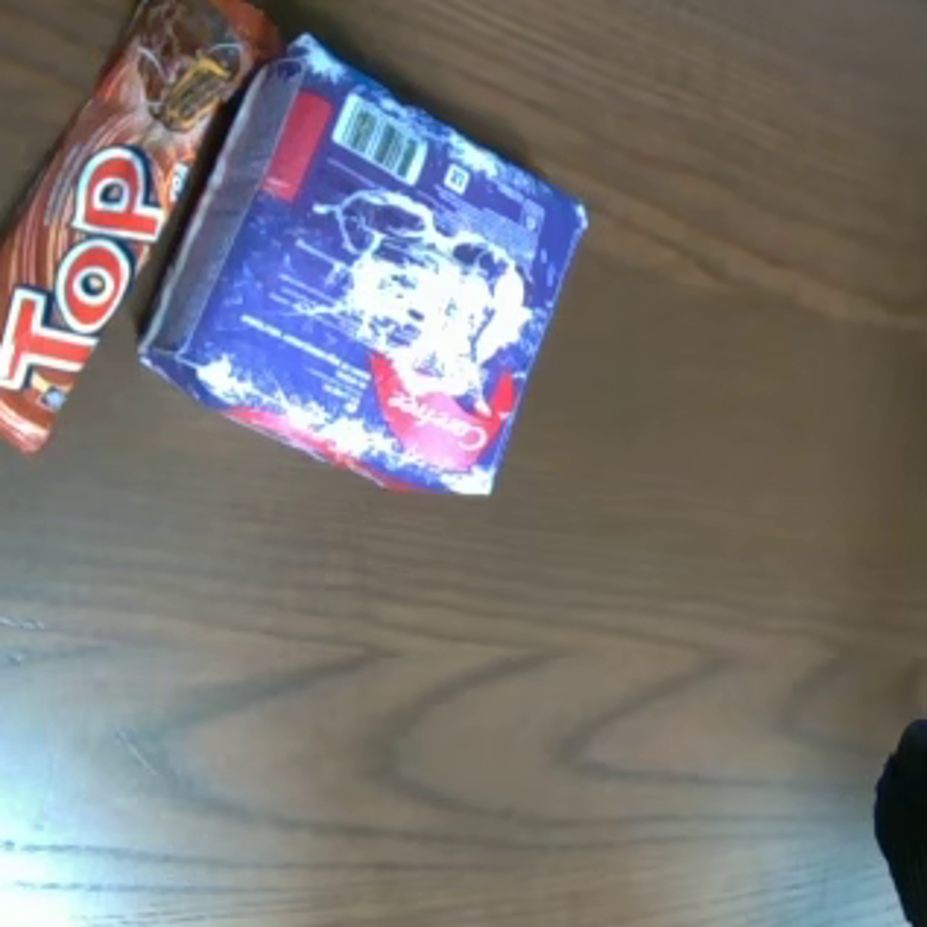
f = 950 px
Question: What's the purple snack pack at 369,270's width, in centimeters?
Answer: 12.8 centimeters, roughly.

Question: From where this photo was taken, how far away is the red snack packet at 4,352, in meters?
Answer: Roughly 0.301 meters.

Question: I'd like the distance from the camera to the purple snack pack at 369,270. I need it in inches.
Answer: Roughly 12.5 inches from the viewpoint.

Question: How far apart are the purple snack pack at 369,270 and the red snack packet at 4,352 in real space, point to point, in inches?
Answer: The distance is about 4.7 inches.

